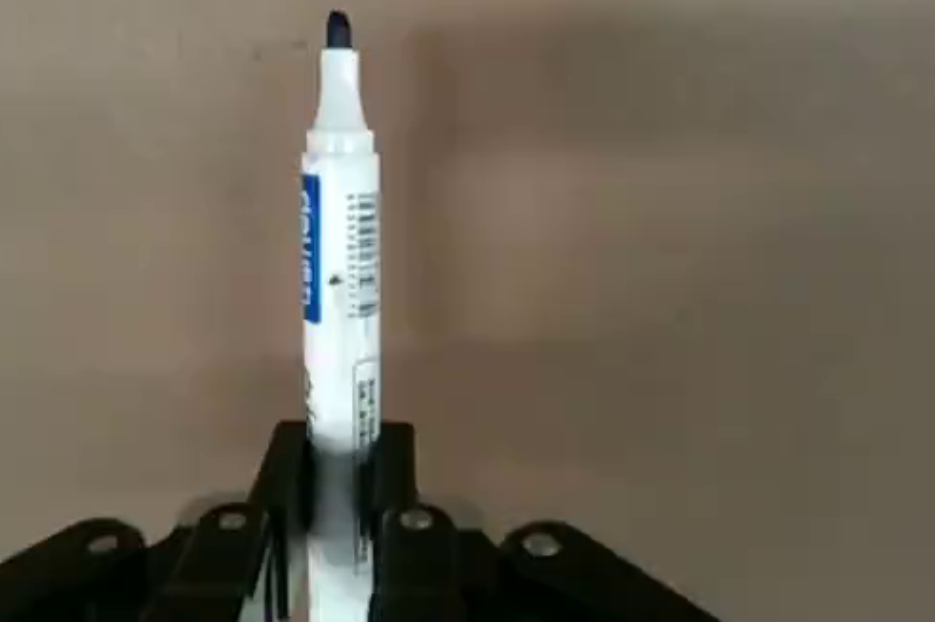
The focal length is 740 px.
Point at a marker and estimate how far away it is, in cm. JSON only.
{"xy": [339, 234], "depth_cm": 13.2}
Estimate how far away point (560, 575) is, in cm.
9.6
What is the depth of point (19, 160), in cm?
18.3
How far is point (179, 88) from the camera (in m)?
0.177
